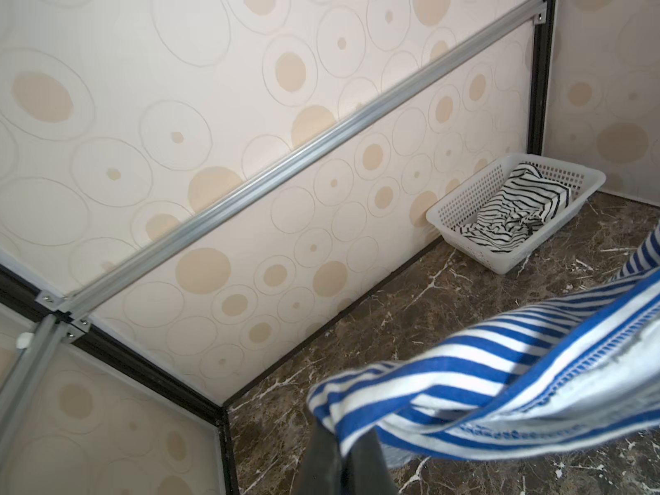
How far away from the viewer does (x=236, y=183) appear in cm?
54.6

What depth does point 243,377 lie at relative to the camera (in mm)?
762

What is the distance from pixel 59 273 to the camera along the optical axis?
0.486 metres

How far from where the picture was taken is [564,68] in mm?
702

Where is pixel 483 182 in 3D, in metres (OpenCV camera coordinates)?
(0.456, -0.182, 0.802)

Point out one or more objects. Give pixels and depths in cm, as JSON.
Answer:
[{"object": "basket", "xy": [503, 267], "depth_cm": 63.3}]

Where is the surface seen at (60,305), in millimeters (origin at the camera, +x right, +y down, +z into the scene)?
(-449, 90, 483)

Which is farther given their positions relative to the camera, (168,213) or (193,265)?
(193,265)

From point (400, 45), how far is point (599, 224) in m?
0.622

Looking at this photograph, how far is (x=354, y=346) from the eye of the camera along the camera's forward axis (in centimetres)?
69.3

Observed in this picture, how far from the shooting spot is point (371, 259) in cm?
79.4

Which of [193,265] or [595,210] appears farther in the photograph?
[595,210]

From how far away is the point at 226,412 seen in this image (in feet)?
2.359

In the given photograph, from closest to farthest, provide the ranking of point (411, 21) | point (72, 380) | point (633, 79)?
point (72, 380), point (411, 21), point (633, 79)

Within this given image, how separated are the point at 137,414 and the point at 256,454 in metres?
0.251

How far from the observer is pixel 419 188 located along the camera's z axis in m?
0.763

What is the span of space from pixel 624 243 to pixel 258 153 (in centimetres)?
82.0

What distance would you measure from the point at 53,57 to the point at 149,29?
0.408ft
